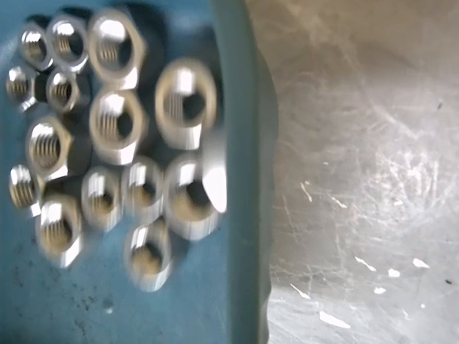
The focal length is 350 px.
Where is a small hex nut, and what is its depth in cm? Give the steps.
Pixel: (56, 153)
Edge pixels: (28, 129), (77, 174)
Apparent size = sqrt((77 - 28)^2 + (174 - 129)^2) = 67 px
True size: about 2.7 cm
Distance = focal length * true size / apparent size = 350 * 2.7 / 67 = 14.1 cm
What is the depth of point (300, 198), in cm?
16.4
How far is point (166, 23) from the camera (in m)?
0.127
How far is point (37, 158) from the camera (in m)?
0.146
